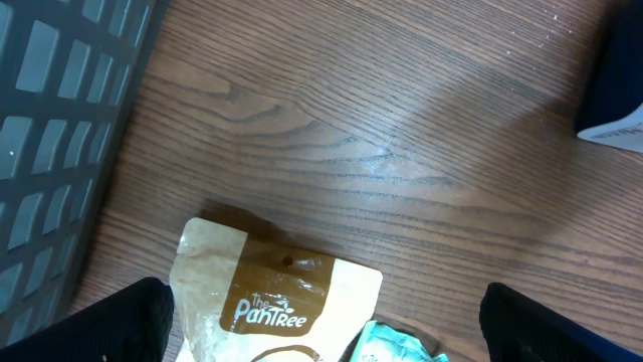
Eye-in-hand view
Q1. Find the left/right offset of the Pantree pouch near column 275, row 301 relative to the tips of the gripper. Measure in millimetres. Format: JSON Positive means right.
A1. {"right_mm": -32}

Q2. Along the tool's pointing axis, how far past the tip is the Pantree pouch near column 275, row 301, in millimetres? Format: JSON
A2. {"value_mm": 97}

Q3. Looking at this wrist-camera photo, should the end effector go up or down to be pointed right at the Pantree pouch near column 275, row 301? Format: JSON
A3. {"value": "down"}

